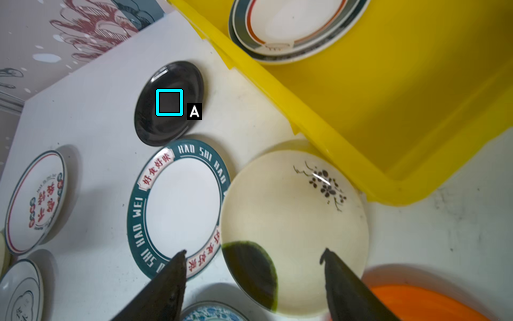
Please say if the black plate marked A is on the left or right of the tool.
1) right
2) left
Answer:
2)
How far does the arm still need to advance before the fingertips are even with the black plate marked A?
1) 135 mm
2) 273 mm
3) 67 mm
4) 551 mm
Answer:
2)
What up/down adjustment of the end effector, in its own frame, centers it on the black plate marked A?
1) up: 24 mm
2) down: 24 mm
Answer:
1)
